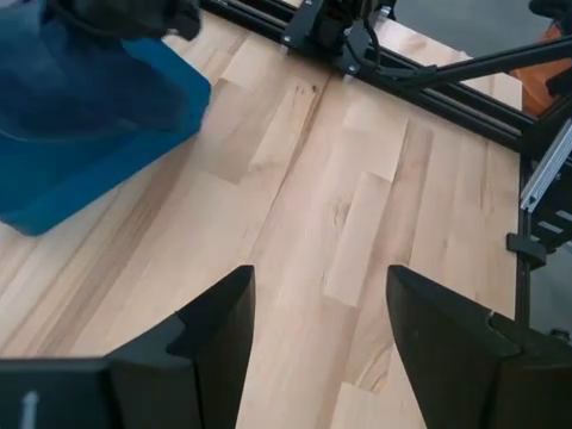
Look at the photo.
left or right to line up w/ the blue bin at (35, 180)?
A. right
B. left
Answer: B
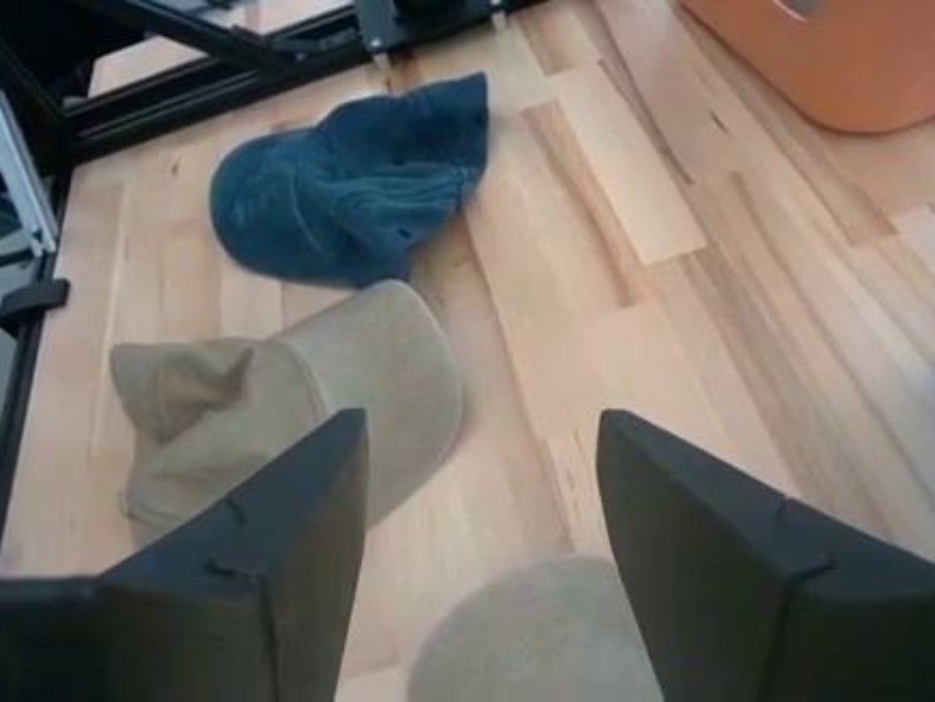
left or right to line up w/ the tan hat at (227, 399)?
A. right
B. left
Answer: B
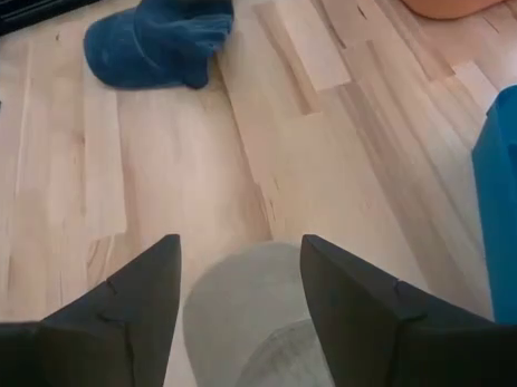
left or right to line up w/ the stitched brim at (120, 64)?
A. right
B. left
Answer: B
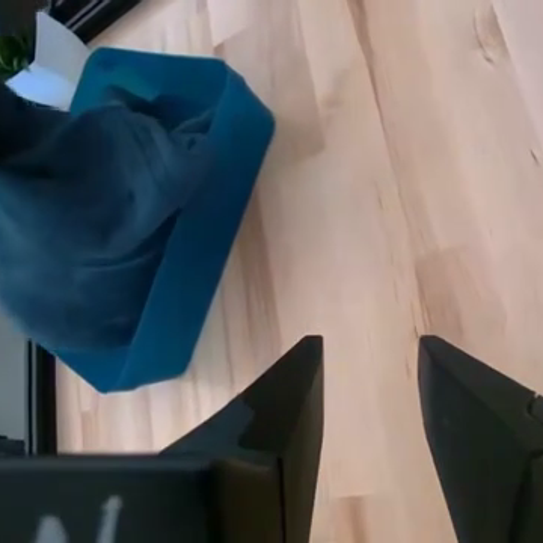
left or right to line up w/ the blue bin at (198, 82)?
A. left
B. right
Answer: A
